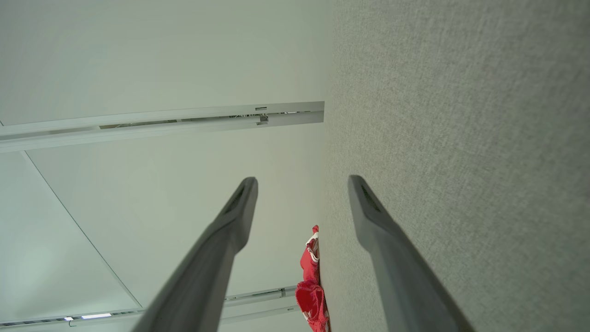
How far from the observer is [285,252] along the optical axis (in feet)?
3.671

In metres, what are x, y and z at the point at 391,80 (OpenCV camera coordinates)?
(0.077, -0.067, 0.181)

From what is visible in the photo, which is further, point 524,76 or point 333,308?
point 333,308

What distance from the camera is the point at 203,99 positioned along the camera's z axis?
685 millimetres

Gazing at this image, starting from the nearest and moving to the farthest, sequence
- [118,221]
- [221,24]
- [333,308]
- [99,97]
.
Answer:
[333,308]
[221,24]
[99,97]
[118,221]

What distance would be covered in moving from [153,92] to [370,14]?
670 mm

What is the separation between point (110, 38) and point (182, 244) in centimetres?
80.9

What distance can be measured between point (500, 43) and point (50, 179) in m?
1.175

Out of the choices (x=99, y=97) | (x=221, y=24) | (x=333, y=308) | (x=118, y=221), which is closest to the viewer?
(x=333, y=308)

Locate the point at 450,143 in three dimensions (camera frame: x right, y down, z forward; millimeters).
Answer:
(91, -12, 132)

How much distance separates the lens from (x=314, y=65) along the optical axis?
2.207 ft

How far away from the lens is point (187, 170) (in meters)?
0.816

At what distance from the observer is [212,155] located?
799 mm

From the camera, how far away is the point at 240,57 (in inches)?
25.07

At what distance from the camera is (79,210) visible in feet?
2.773

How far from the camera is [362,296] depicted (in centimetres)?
28.4

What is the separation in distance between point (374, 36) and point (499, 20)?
117mm

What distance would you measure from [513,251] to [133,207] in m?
1.070

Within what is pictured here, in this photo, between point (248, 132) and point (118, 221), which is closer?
point (248, 132)

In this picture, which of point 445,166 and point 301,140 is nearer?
point 445,166

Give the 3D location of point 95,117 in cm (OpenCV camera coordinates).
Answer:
(-61.4, -14.6, 67.8)

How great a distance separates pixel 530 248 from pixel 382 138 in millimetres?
125

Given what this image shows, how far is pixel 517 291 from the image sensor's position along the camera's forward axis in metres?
0.104
